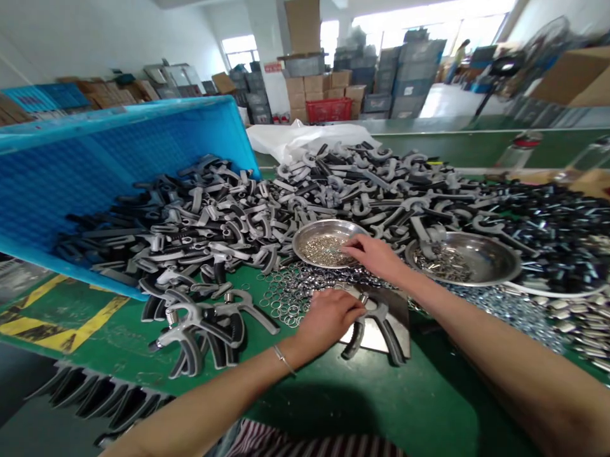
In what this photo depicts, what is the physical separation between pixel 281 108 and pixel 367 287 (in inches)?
179.94

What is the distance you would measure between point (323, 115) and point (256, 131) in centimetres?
269.3

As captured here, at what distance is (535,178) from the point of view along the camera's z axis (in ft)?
2.383

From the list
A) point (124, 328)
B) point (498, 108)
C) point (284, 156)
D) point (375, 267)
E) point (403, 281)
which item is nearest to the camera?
point (403, 281)

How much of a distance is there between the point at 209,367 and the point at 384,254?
408 mm

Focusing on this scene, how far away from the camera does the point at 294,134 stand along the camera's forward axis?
3.187 feet

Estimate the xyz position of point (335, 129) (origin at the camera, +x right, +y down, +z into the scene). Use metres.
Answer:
(0.139, -0.587, 0.913)

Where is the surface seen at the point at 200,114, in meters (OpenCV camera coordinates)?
(-0.300, -0.434, 0.592)

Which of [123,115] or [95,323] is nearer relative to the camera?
[123,115]

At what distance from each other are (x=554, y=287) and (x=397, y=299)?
319mm

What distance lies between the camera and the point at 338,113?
3154 millimetres

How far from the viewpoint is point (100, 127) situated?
0.316 metres

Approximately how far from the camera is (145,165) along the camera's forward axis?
57.8 centimetres

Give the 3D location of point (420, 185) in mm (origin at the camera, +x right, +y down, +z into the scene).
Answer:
(341, -167, 589)

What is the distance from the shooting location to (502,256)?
1.237 feet

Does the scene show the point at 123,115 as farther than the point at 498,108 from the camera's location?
No

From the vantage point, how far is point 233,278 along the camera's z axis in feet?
1.614

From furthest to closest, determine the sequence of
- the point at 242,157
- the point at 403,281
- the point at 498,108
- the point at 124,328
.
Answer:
the point at 498,108 > the point at 242,157 > the point at 124,328 > the point at 403,281

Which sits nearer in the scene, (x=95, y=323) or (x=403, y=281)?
(x=403, y=281)

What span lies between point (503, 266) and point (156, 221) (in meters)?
0.782

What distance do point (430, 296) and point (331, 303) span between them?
144mm

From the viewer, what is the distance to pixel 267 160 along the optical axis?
4.073 ft

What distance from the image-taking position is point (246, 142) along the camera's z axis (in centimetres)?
64.2
